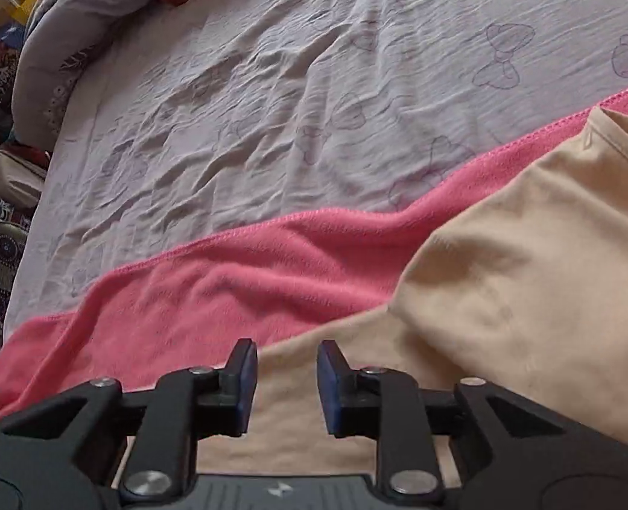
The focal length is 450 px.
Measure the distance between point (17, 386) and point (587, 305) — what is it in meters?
0.453

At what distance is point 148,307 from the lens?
0.310 m

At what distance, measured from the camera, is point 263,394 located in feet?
0.714

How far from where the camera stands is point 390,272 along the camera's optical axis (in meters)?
0.218

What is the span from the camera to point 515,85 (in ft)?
0.744

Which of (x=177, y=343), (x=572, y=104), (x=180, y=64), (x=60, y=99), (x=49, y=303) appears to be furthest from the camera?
(x=60, y=99)

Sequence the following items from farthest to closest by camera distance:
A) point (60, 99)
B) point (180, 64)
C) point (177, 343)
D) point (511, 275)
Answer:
point (60, 99) → point (180, 64) → point (177, 343) → point (511, 275)

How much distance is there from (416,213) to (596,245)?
0.089m

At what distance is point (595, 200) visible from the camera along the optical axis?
0.526ft

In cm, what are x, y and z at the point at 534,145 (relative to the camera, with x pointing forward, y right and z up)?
(20.3, 11.1, 5.4)

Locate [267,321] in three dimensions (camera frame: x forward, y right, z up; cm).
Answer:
(24.4, -2.5, -3.6)

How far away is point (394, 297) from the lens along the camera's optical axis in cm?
18.9

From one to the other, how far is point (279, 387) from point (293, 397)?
1.0cm

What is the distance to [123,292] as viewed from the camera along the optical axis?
33.5 cm

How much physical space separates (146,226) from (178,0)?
1.397ft

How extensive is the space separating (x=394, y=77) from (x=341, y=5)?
0.127 metres

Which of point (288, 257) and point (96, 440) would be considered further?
point (288, 257)

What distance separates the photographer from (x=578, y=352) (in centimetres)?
13.3

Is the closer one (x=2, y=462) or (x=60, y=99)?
(x=2, y=462)

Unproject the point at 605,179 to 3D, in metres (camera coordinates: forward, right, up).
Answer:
(0.160, 0.124, 0.031)

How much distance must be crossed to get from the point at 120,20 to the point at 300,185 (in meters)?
0.597

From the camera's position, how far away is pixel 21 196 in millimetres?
1318

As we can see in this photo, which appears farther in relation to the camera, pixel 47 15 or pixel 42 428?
pixel 47 15
